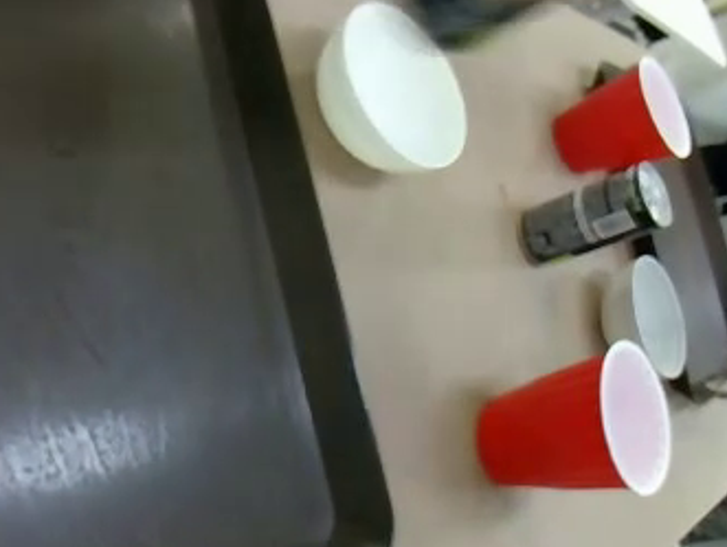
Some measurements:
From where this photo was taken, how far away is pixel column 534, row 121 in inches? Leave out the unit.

26.9

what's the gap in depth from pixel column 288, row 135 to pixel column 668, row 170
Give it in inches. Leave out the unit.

17.7

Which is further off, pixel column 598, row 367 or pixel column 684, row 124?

pixel column 684, row 124

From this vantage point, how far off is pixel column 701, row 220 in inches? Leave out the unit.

35.7

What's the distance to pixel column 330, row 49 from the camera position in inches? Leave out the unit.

17.9

